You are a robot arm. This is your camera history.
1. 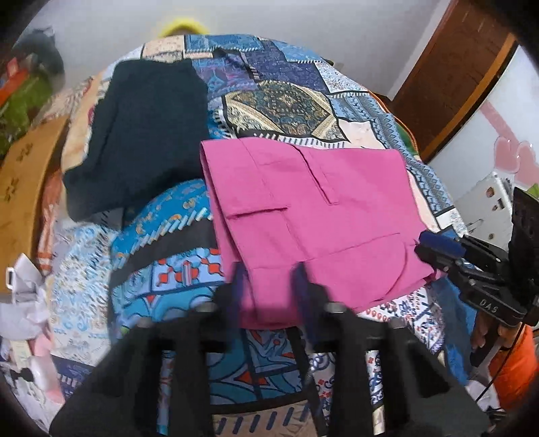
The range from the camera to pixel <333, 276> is 13.4 centimeters.
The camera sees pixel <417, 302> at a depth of 13.7 centimeters.
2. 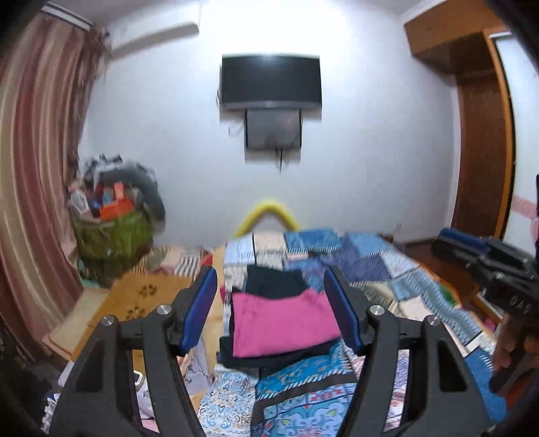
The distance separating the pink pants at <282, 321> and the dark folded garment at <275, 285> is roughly 14.7 centimeters.
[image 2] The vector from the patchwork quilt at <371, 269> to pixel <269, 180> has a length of 103.4 centimeters.
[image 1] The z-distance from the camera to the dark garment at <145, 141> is 24.1 centimeters.
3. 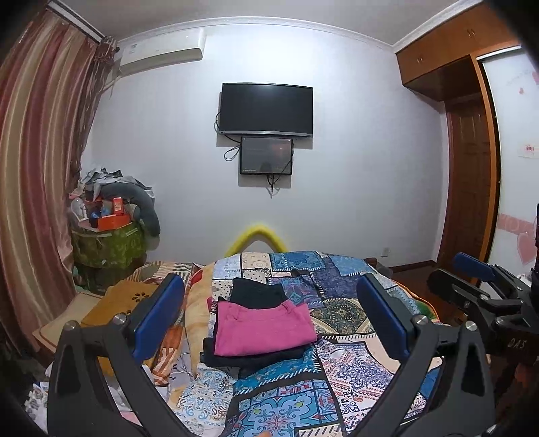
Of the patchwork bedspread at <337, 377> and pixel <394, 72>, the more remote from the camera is pixel <394, 72>.
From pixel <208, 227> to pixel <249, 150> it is 69.4 centimeters.
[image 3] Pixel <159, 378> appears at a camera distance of 36.2 centimeters.
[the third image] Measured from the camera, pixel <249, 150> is 148.2 centimeters away.
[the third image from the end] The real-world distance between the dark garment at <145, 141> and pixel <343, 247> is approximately 28.0 centimeters.
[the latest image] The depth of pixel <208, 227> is 163.4 centimeters.
